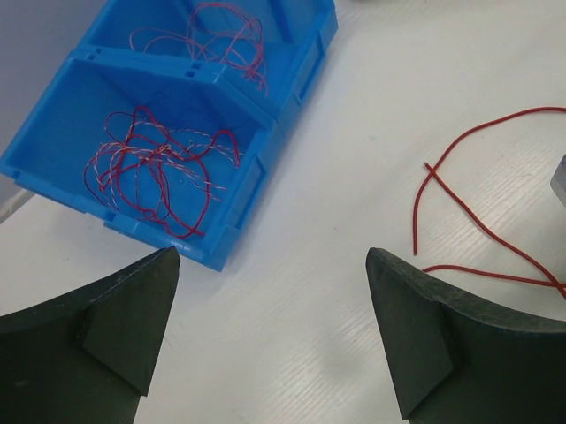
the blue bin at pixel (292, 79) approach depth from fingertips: 0.242 metres
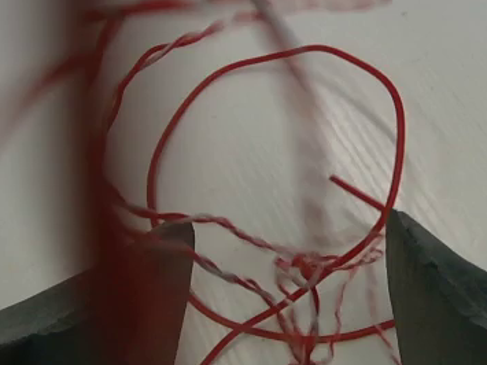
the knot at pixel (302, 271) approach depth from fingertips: 0.036 metres
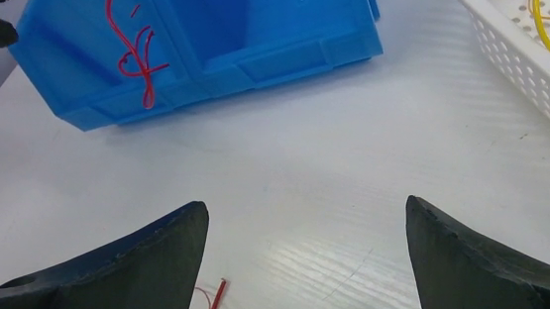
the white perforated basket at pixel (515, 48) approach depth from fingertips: 0.083 metres
